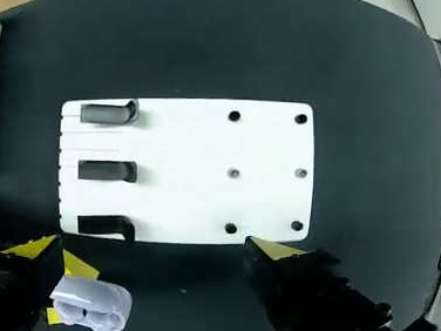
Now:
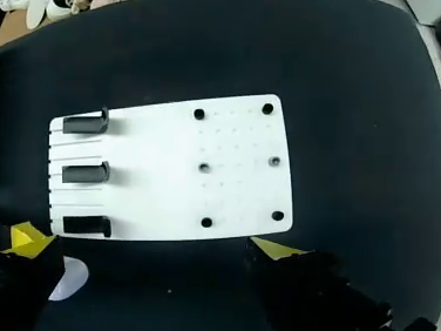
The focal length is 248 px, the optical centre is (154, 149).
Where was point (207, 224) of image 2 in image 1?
[231, 230]
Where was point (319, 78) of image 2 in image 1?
[350, 92]
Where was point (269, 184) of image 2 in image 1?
[293, 195]
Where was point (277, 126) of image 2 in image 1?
[307, 137]
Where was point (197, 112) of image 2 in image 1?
[233, 114]
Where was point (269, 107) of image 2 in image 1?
[302, 117]
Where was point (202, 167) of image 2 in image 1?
[231, 172]
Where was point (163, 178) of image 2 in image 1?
[189, 181]
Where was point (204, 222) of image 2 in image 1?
[229, 228]
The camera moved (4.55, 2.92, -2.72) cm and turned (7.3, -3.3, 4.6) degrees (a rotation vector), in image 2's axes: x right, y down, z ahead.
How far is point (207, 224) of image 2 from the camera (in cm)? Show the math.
Match in image 1: (231, 230)
Lens distortion: too large to triangulate
Depth by eye ≈ 25.3 cm
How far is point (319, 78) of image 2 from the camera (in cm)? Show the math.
Match in image 1: (350, 92)
Lens distortion: too large to triangulate
Depth by eye ≈ 26.1 cm
